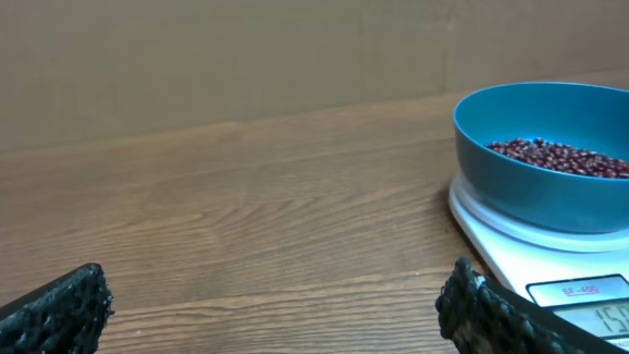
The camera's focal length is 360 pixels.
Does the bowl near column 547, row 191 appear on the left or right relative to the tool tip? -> Right
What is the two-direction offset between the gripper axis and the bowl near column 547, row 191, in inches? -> Right by 7 inches, down by 2 inches
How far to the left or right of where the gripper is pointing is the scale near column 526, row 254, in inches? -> Right by 7 inches
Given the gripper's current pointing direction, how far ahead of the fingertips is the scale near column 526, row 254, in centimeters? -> Around 14 centimeters
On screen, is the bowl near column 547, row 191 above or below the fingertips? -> Above
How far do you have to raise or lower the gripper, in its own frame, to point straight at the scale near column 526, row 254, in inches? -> Down by 4 inches
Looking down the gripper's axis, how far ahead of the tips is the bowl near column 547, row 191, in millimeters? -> Around 132 millimeters
